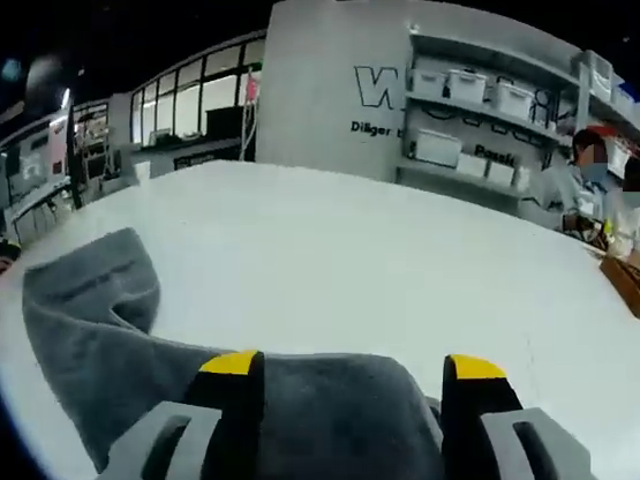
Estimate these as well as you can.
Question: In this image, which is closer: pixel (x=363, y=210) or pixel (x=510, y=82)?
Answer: Pixel (x=363, y=210).

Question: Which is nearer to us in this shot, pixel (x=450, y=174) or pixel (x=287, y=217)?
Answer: Pixel (x=287, y=217).

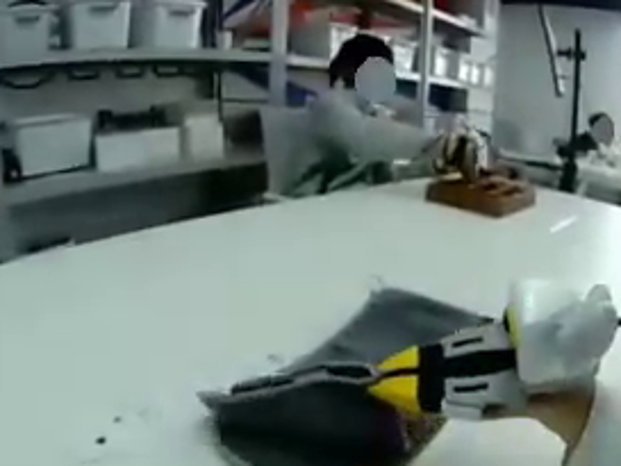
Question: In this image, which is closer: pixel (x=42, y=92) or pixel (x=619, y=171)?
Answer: Pixel (x=42, y=92).

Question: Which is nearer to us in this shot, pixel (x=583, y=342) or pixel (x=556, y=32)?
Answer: Pixel (x=583, y=342).

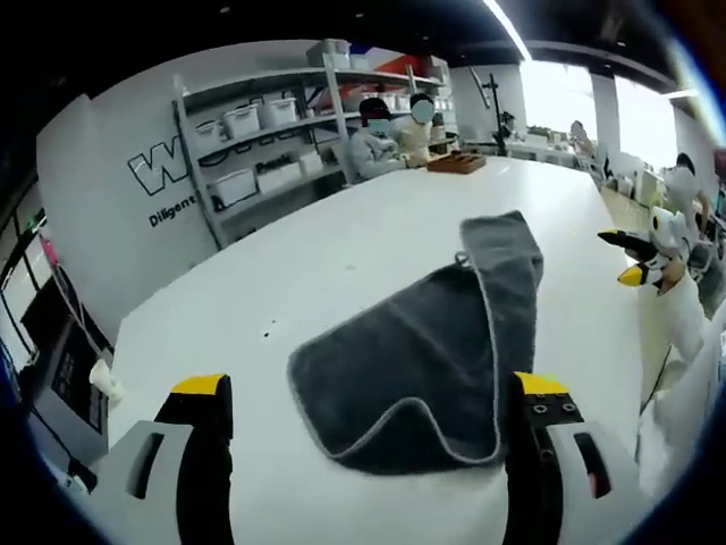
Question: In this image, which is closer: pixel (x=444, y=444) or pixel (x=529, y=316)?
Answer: Pixel (x=444, y=444).

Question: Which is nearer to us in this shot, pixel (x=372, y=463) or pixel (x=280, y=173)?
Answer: Pixel (x=372, y=463).

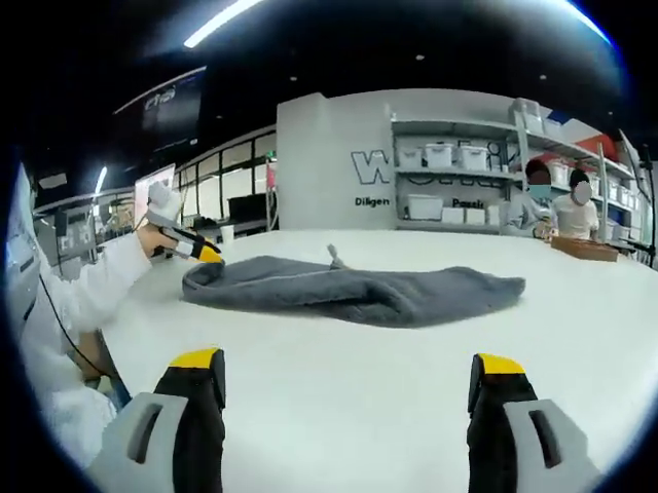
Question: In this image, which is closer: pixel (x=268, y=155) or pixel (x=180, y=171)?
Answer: Pixel (x=268, y=155).

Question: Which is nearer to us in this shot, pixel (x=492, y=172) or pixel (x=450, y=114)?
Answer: Pixel (x=492, y=172).

